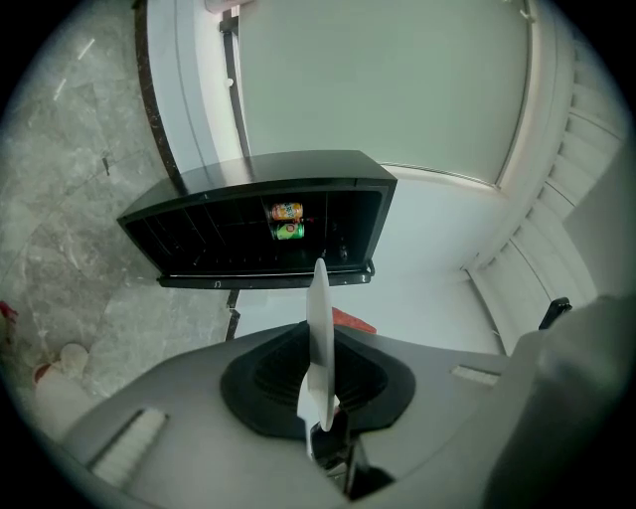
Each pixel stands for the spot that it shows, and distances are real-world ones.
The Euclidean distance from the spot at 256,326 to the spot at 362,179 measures 140 cm.
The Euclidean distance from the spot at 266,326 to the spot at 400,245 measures 133 cm.
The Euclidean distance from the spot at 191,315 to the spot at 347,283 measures 102 cm.
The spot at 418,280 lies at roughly 145 cm from the camera.
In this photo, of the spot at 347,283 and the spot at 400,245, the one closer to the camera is the spot at 347,283.
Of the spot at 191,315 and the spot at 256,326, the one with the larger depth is the spot at 256,326.
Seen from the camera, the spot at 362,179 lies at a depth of 33 cm.
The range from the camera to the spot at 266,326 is 122 cm.
